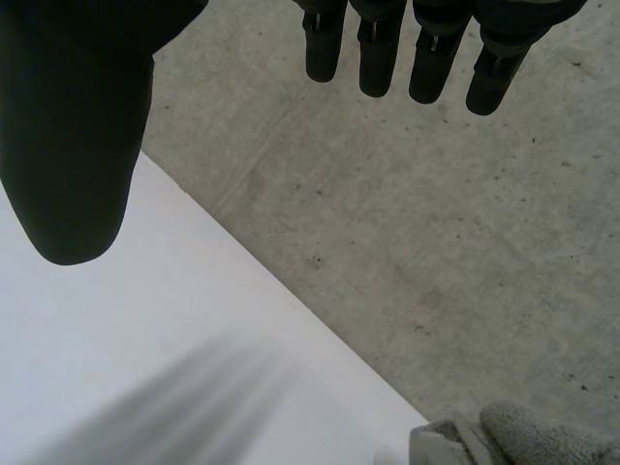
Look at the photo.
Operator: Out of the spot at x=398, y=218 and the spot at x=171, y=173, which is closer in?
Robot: spot at x=398, y=218
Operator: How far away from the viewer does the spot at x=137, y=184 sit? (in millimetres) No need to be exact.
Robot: 602
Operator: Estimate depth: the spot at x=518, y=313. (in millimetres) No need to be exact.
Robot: 592
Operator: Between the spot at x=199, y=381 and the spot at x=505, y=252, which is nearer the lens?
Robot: spot at x=199, y=381
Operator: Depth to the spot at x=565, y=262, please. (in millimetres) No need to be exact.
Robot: 572
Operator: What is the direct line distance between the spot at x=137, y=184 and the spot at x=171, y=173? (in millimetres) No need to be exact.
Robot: 149
